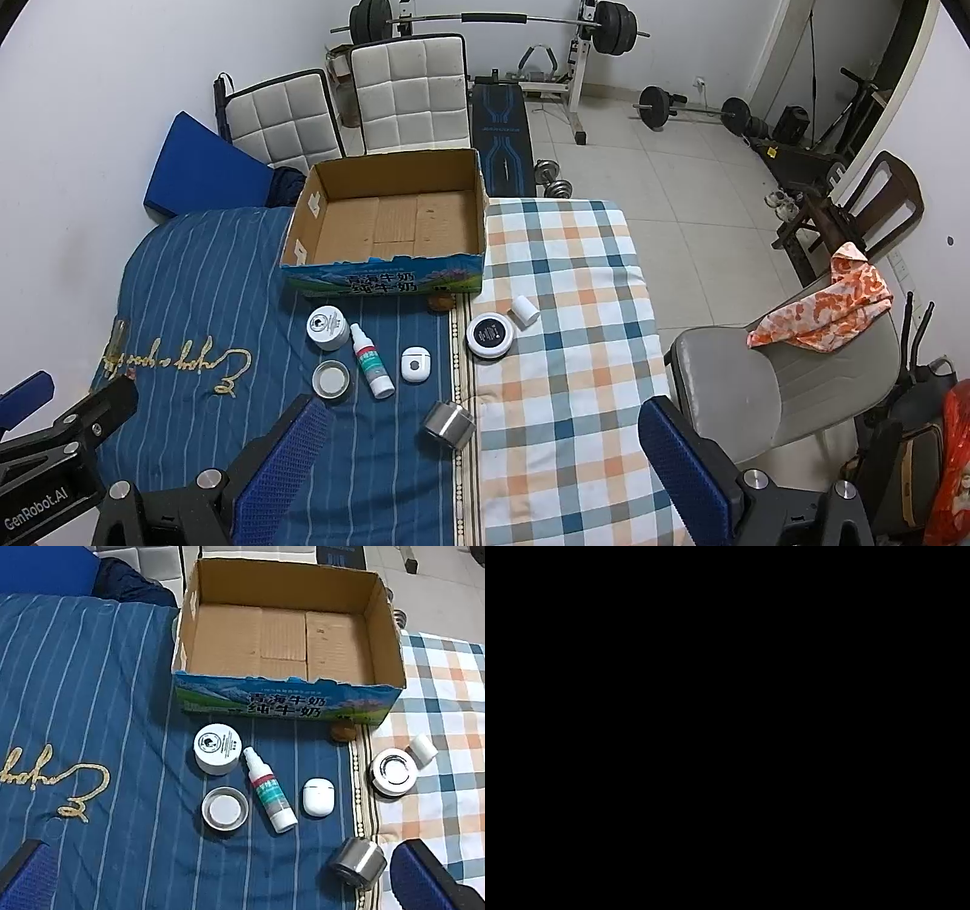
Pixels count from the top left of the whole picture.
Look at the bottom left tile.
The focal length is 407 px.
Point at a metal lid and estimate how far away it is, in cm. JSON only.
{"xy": [226, 809], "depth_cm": 53.8}
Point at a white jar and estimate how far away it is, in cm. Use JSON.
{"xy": [217, 746], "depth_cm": 56.5}
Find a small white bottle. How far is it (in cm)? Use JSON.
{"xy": [423, 748], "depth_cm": 57.1}
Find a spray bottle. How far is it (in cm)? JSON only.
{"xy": [271, 788], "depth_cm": 54.2}
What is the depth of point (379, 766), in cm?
56.1
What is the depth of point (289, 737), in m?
0.61
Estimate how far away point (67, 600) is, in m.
0.73
